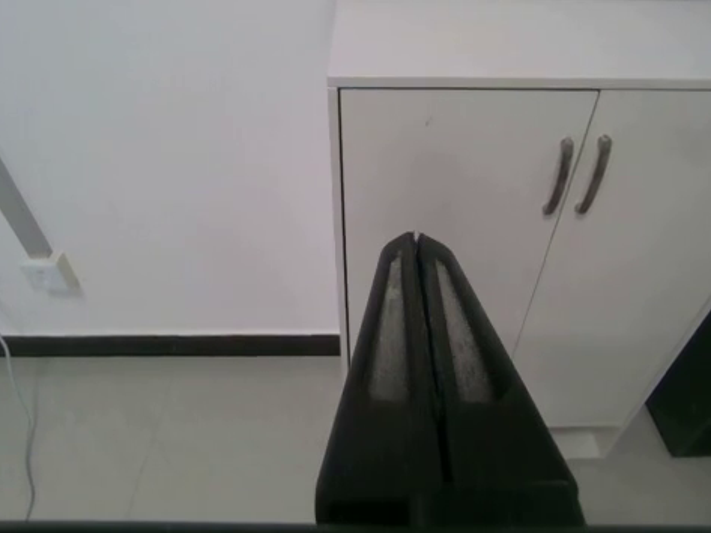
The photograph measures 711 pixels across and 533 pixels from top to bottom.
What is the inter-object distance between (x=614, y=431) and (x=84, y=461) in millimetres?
1138

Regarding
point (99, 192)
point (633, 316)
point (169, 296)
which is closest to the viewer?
point (633, 316)

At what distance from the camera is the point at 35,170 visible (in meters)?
0.918

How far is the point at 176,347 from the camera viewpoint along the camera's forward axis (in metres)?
1.242

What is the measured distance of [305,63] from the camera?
2.557ft

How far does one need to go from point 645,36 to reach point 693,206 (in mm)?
217

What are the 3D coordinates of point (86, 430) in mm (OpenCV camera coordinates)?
(-616, 376, 1143)

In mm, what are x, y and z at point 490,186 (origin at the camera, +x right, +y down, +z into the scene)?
(160, -94, 576)

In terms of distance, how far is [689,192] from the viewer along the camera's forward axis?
1.919 feet

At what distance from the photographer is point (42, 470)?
3.546ft

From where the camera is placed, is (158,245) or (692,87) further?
(158,245)

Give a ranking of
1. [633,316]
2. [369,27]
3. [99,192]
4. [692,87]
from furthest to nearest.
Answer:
1. [99,192]
2. [633,316]
3. [369,27]
4. [692,87]

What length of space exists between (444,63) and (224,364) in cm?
97.2

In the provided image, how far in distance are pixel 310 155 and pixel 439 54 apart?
405 mm

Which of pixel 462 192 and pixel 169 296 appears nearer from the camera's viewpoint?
pixel 462 192

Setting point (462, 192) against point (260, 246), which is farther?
point (260, 246)

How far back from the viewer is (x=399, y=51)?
52.6 centimetres

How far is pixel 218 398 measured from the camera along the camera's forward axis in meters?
1.190

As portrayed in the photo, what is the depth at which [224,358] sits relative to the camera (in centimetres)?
126.6

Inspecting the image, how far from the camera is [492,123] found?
1.705 feet

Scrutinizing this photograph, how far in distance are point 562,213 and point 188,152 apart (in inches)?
25.17

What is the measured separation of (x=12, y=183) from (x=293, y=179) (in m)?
0.521

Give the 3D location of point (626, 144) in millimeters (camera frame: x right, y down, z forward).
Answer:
(305, -137, 541)
